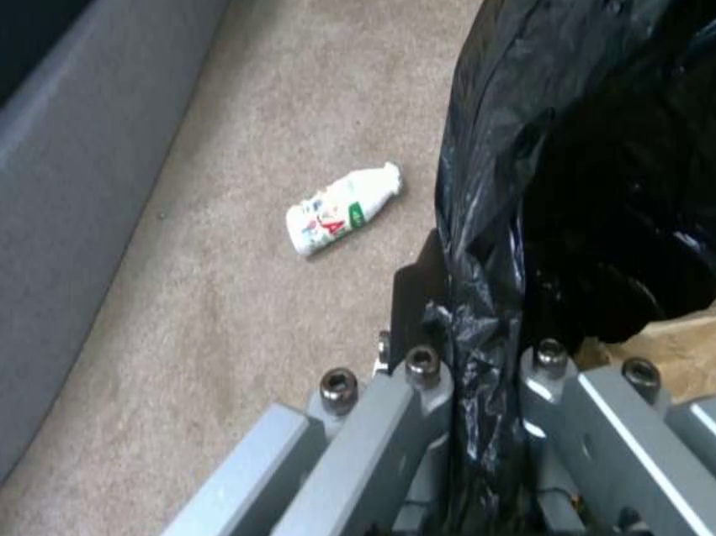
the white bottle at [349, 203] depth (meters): 0.498
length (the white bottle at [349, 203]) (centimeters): 14.8
